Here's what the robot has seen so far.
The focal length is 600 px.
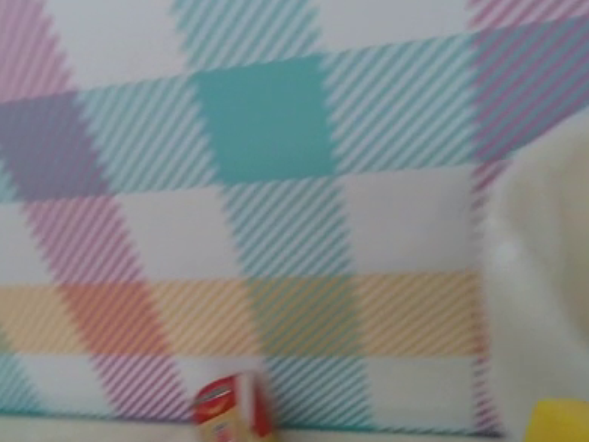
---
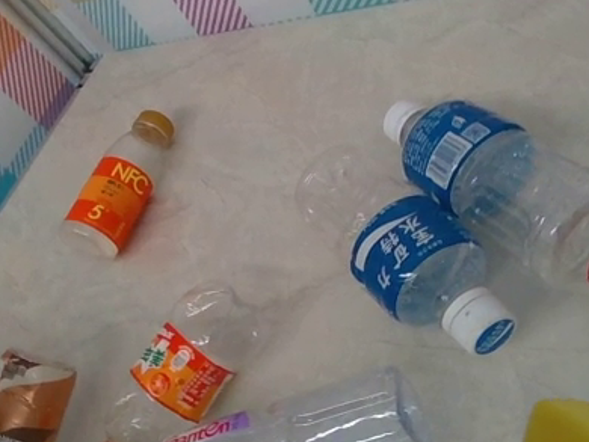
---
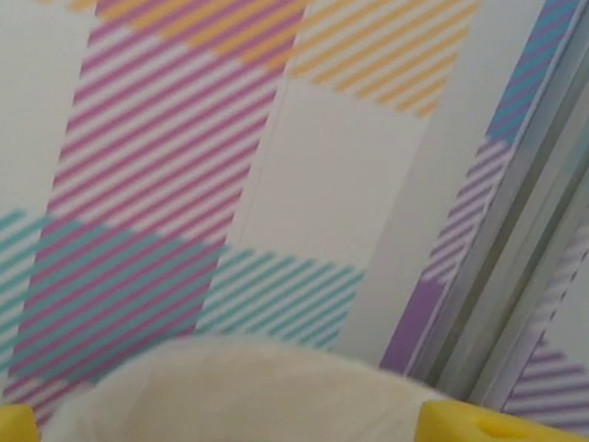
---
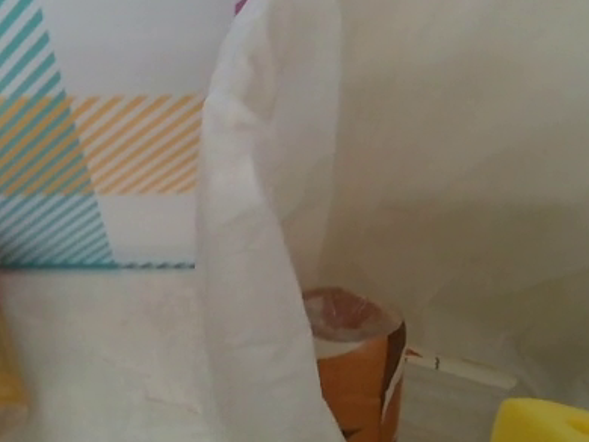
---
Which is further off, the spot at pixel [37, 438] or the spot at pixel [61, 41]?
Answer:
It would be the spot at pixel [37, 438].
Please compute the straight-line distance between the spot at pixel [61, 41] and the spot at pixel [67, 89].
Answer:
About 31 mm, straight-line.
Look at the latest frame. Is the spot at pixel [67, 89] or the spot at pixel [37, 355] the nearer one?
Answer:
The spot at pixel [67, 89], it seems.
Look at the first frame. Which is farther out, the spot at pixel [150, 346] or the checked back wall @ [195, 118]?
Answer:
The farther one is the spot at pixel [150, 346].
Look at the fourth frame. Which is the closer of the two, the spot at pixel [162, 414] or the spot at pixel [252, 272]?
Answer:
Closer: the spot at pixel [252, 272]
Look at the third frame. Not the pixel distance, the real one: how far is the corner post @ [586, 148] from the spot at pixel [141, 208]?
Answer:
Approximately 230 mm.
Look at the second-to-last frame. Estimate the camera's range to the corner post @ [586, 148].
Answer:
Looks like 327 mm.
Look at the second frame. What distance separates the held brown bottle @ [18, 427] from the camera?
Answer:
Roughly 384 mm.
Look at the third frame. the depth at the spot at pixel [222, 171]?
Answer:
It's about 277 mm away.
